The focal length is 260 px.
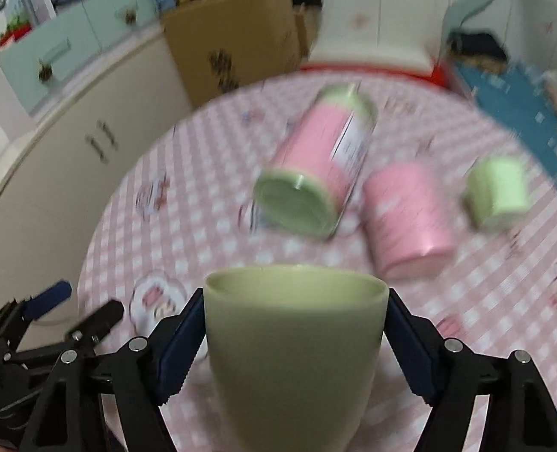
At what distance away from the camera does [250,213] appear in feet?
0.795

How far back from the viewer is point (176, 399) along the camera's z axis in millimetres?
158

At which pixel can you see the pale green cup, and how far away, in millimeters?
(293, 364), 73 millimeters

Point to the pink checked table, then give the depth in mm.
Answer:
(486,329), 141 mm

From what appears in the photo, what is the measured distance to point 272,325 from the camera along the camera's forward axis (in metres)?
0.074

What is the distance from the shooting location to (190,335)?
0.291 feet

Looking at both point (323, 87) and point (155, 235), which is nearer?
point (155, 235)

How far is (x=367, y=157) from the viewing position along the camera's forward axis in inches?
10.10

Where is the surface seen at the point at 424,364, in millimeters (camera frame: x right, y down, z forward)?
(44, 43, 64)

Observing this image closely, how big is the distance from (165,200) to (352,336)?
0.257 m

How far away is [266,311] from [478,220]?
0.207 meters

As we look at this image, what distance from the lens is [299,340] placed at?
73 millimetres

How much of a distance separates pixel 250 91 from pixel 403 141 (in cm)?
25.0

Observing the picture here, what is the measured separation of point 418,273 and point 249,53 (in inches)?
37.69

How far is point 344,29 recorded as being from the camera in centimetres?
117.8

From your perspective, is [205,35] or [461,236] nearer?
[461,236]

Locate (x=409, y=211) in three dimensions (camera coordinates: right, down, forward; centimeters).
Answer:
(8.1, -0.9, 15.0)

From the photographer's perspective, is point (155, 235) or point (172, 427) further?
point (155, 235)

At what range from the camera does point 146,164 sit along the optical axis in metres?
0.324
